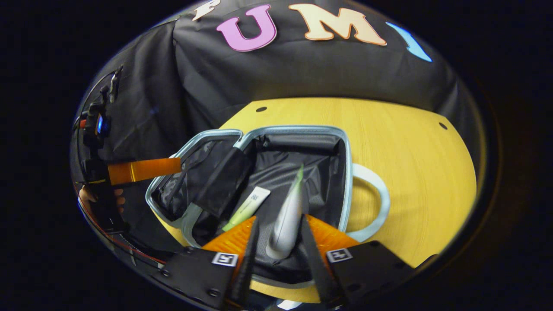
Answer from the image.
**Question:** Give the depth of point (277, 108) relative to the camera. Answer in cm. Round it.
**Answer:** 59

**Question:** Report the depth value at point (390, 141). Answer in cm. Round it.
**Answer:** 31

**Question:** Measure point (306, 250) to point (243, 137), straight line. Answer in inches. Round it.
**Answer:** 12

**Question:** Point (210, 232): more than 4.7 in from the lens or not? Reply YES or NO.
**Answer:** YES.

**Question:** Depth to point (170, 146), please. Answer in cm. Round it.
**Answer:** 67

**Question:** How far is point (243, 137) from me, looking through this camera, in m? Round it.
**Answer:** 0.32

